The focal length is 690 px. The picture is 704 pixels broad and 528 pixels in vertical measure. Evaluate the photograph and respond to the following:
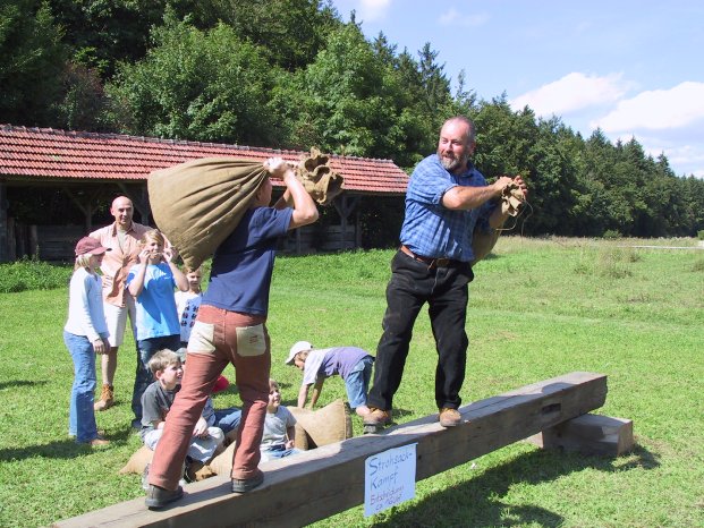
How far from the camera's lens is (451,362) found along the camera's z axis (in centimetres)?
447

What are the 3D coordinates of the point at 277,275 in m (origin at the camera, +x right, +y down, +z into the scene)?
(-2.25, 0.36, 20.84)

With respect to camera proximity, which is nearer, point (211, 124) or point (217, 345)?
point (217, 345)

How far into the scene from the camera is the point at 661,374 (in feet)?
28.6

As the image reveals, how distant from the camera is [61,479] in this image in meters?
5.00

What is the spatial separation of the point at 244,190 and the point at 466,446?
7.95 feet

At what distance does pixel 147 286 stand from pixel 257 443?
346 cm

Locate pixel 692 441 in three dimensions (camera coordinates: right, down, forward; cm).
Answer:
(295, 154, 601)

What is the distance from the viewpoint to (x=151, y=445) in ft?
16.2

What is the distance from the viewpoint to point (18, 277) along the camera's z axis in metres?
17.1

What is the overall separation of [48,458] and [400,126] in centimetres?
3674

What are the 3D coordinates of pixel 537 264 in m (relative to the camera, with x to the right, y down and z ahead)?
(6.59, 0.02, 24.58)

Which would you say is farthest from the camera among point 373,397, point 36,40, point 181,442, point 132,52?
point 132,52

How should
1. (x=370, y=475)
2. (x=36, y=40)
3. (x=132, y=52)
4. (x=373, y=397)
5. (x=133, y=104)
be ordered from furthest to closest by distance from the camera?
(x=132, y=52)
(x=133, y=104)
(x=36, y=40)
(x=373, y=397)
(x=370, y=475)

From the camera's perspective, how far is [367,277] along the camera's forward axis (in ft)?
71.3

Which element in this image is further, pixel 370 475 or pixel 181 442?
pixel 370 475

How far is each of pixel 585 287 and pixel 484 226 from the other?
14912 mm

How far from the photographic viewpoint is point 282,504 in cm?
335

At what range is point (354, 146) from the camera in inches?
1503

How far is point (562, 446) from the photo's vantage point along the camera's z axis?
233 inches

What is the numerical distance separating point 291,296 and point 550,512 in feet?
42.0

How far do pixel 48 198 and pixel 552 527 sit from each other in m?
22.9

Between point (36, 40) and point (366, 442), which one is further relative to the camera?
point (36, 40)
